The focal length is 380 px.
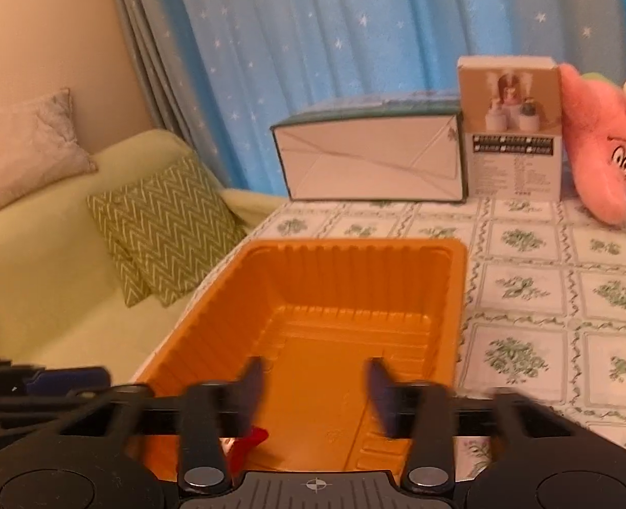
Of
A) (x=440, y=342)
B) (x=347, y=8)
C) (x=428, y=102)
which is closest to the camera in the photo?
(x=440, y=342)

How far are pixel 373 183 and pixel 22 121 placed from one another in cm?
120.3

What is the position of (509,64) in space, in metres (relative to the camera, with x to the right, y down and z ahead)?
(0.239, -0.237, 0.384)

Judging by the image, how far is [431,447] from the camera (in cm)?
6.4

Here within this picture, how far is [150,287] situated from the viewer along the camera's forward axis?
1109mm

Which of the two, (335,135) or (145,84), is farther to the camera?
(145,84)

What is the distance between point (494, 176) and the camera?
1.522 feet

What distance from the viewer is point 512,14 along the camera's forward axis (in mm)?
551

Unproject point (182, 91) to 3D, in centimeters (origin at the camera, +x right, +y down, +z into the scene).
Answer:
(-46.8, -59.2, 124.0)

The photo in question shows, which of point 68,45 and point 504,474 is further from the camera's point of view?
point 68,45

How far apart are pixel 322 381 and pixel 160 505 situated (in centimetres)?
26.2

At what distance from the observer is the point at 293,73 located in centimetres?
97.3

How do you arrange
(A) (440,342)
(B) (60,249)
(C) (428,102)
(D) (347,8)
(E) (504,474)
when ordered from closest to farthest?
1. (E) (504,474)
2. (A) (440,342)
3. (C) (428,102)
4. (D) (347,8)
5. (B) (60,249)

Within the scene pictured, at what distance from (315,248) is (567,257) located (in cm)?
26.8

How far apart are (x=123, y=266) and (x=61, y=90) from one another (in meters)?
0.759

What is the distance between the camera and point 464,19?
616 mm

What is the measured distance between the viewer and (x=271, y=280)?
38.4 centimetres

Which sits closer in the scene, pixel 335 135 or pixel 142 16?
pixel 335 135

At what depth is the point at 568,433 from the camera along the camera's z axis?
0.202ft

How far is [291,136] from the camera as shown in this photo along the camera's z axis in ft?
1.791

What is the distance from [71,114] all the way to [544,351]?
5.153ft

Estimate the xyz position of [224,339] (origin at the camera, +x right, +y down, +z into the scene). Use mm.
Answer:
(-78, 74, 323)

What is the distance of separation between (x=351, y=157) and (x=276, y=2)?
2.153 ft
